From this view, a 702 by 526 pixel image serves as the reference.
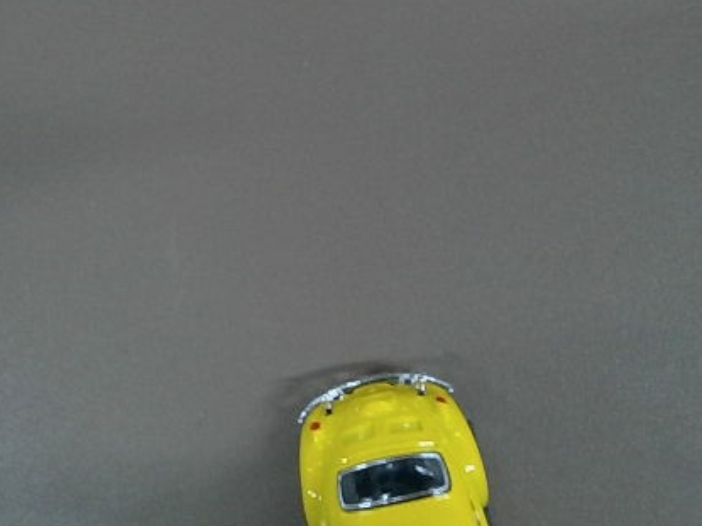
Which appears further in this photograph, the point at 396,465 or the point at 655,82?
the point at 655,82

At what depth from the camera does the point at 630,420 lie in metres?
0.218

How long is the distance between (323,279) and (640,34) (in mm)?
111

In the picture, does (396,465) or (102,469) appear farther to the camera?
(102,469)

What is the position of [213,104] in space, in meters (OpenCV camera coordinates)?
(-0.040, -0.046, 0.224)

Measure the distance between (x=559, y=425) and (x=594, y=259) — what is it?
4.7 centimetres

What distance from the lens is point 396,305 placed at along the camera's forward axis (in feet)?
0.723

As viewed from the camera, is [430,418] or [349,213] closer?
[430,418]

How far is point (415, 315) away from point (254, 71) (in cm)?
8.4

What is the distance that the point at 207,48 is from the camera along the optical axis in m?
0.226

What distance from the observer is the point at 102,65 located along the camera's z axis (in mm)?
225

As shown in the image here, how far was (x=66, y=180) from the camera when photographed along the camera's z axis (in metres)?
0.223

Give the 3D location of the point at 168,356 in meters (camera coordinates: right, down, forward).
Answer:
(-0.052, 0.027, 0.219)

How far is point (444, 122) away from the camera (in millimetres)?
224

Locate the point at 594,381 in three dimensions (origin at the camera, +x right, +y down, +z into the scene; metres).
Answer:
(0.066, 0.033, 0.219)

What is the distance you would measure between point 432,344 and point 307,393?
0.123 feet

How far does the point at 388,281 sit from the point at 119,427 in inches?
3.43

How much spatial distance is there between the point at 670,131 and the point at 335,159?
93 mm

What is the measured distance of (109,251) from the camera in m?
0.221

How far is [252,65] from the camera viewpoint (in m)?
0.225

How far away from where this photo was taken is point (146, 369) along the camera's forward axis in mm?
219
